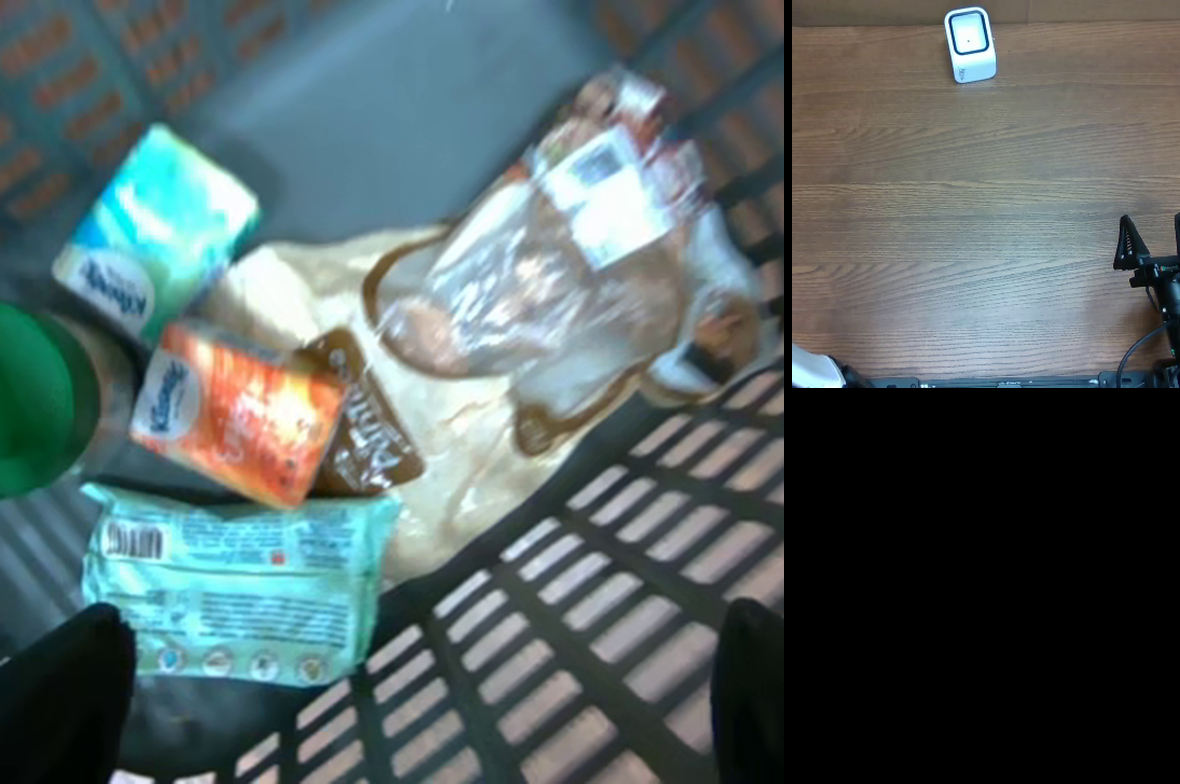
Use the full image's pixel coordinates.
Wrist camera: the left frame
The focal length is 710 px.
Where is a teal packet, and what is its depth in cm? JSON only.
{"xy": [240, 575], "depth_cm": 28.5}
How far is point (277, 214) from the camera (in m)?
0.311
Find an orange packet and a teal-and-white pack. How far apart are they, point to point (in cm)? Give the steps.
Orange packet: at (236, 410), depth: about 27.4 cm
Teal-and-white pack: at (155, 227), depth: about 27.9 cm
Difference across the image: about 7.9 cm
Depth difference = 27.9 - 27.4 = 0.5 cm
Straight-line distance = sqrt(difference across the image^2 + depth difference^2) = sqrt(7.9^2 + 0.5^2) = 7.9 cm
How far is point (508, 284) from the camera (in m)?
0.294
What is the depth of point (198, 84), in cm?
28.9
